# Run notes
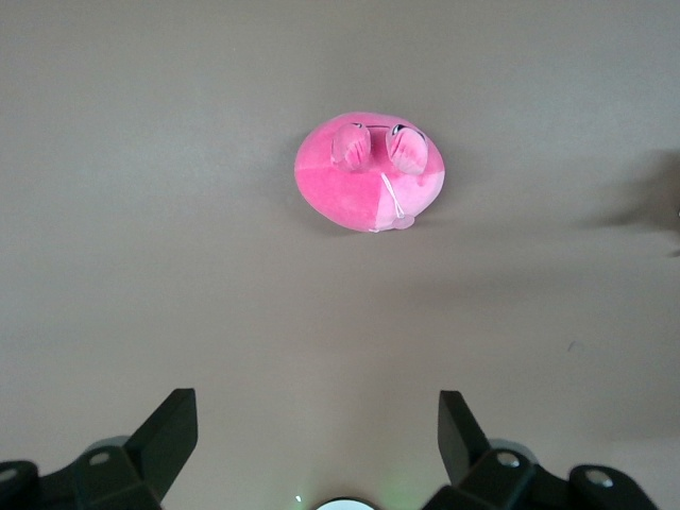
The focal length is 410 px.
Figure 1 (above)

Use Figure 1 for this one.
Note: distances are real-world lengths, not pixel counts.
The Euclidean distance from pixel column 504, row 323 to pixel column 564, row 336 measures 9.9 cm.
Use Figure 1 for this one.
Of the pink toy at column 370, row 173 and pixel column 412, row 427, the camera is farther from pixel column 412, row 427.
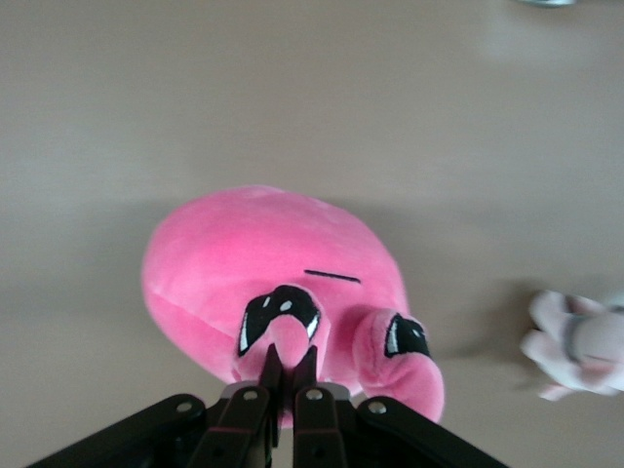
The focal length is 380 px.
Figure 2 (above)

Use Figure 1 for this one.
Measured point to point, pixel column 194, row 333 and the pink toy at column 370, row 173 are 39.5 cm apart.
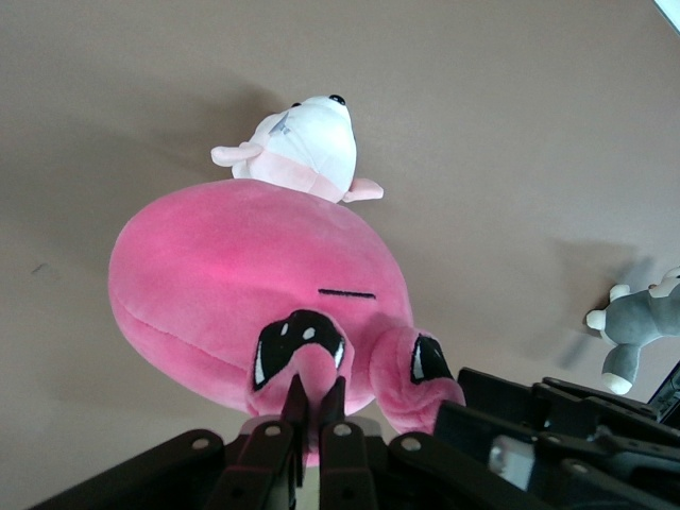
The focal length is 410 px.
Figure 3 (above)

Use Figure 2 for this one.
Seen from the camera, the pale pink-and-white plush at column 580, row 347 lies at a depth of 42.0 cm.
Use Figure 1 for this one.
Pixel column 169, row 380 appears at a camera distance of 67.1 cm.
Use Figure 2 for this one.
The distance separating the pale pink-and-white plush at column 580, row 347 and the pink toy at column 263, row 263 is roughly 40.5 cm.
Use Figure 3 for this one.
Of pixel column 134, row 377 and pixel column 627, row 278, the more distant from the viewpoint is pixel column 627, row 278.
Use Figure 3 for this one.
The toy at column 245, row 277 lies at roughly 18.2 cm from the camera.
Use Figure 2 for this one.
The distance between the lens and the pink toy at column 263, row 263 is 20.7 cm.
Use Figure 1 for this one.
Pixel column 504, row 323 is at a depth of 64.4 cm.
